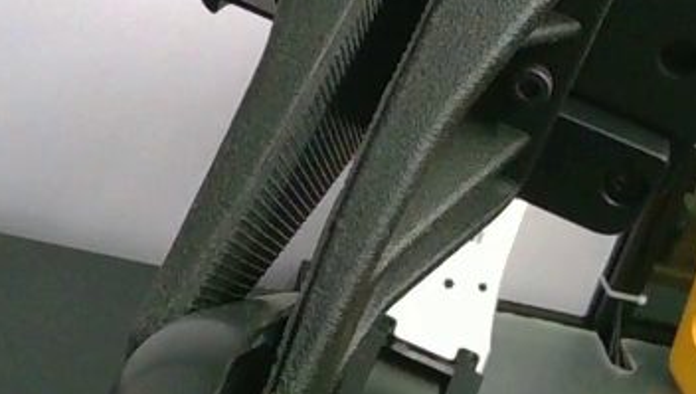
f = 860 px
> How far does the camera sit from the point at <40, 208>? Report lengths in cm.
Around 75.6 centimetres.
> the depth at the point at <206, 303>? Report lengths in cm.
Around 9.9 centimetres.
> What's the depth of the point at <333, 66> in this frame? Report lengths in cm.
Around 10.6 centimetres.
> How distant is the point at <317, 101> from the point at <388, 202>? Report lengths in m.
Around 0.016 metres.
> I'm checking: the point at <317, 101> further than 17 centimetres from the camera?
Nope.
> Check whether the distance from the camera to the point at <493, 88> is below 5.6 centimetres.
Nope.
